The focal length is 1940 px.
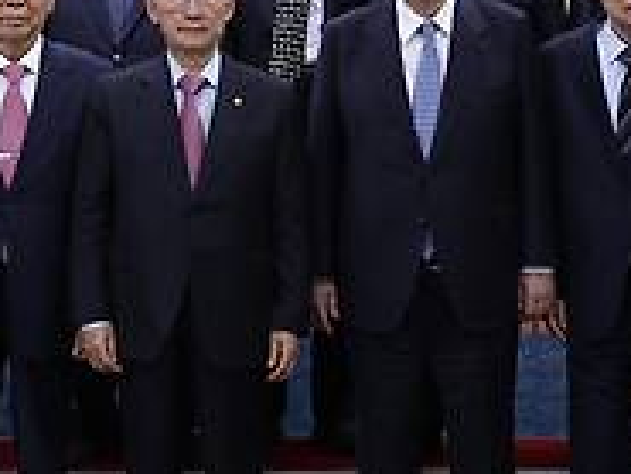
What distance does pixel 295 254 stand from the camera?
4.18m

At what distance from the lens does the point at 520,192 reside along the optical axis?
13.9 ft

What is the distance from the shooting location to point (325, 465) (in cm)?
508

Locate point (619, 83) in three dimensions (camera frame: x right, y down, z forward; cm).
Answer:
(66, -34, 422)

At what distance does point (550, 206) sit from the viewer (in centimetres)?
425

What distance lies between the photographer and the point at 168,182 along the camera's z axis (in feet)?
13.5

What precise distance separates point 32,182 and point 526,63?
3.62 ft

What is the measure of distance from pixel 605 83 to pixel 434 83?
1.23ft

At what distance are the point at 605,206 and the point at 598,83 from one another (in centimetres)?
27

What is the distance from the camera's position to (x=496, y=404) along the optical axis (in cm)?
429

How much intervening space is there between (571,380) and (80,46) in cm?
149

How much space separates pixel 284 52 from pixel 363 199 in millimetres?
813

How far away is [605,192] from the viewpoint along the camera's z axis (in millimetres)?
4195

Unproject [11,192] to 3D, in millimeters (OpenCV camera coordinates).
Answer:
(-655, -97, 4218)

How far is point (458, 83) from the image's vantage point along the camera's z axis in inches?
164

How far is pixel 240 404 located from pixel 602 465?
0.82 meters

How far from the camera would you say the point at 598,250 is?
421cm

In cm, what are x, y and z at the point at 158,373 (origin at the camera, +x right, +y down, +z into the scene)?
(-34, 29, 421)
